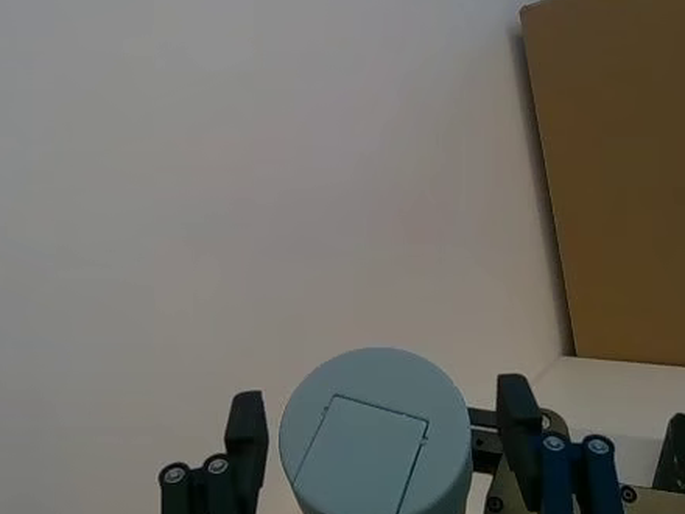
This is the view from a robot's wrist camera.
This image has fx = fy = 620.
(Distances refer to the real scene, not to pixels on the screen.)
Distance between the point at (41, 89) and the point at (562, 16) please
666 mm
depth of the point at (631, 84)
765 mm
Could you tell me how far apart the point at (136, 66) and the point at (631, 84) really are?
620 mm
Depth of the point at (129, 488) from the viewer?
445 mm
